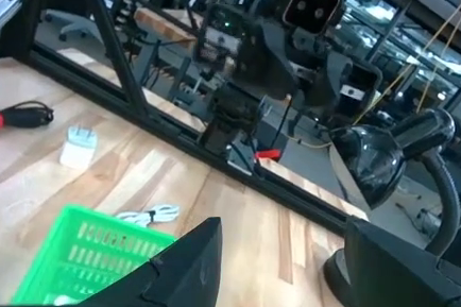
> How far does the green bin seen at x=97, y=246 sit from the gripper fingertips in centimeters?
Looks like 25.8 cm.
